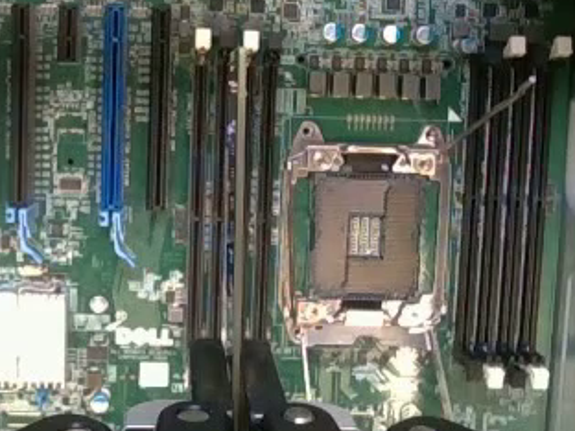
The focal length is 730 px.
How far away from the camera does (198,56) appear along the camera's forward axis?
314 millimetres

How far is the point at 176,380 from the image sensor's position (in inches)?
13.41

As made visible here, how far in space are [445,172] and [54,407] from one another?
210 mm

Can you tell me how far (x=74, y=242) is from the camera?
324 millimetres

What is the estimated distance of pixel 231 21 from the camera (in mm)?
318

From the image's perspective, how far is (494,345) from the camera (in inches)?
14.17

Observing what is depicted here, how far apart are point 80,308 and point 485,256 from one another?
0.613ft

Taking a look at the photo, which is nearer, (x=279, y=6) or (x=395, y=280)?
(x=279, y=6)

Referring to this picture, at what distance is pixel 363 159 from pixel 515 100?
0.073 meters

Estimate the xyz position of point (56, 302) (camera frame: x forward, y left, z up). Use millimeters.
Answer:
(324, 105, -40)

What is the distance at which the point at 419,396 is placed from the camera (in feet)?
1.181

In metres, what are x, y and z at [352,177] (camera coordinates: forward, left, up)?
(0.336, -0.029, 0.018)

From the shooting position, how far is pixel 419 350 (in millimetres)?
354

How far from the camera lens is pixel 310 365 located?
1.145 ft

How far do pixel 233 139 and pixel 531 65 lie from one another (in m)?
0.136

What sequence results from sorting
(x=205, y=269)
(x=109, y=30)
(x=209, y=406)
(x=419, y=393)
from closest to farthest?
(x=209, y=406)
(x=109, y=30)
(x=205, y=269)
(x=419, y=393)

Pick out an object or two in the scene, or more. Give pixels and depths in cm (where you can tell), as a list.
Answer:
- CPU socket (371, 236): 34.3 cm
- ram (238, 245)

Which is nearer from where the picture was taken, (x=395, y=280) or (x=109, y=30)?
(x=109, y=30)
